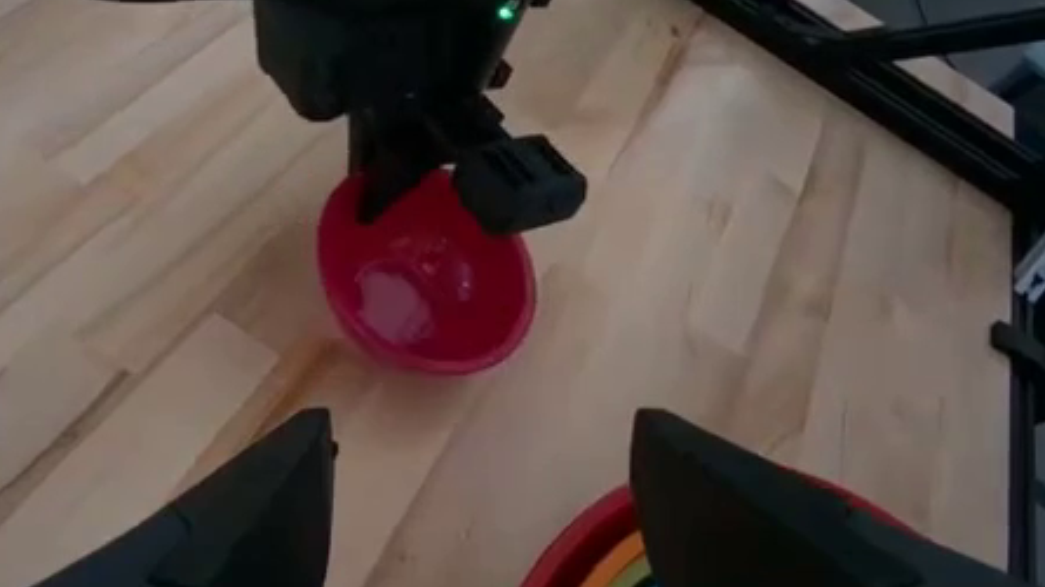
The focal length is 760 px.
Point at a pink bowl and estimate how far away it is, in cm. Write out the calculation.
Position in the image: (428, 282)
Opposite edges: (323, 280), (532, 268)
Span in pixels = sqrt((532 - 323)^2 + (280 - 268)^2) = 209 px
Real span: about 10.3 cm
Distance from the camera = focal length * real span / span in pixels = 760 * 10.3 / 209 = 37.5 cm
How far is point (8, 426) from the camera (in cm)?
32.0
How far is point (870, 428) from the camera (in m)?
0.481
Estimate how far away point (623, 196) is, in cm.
52.1
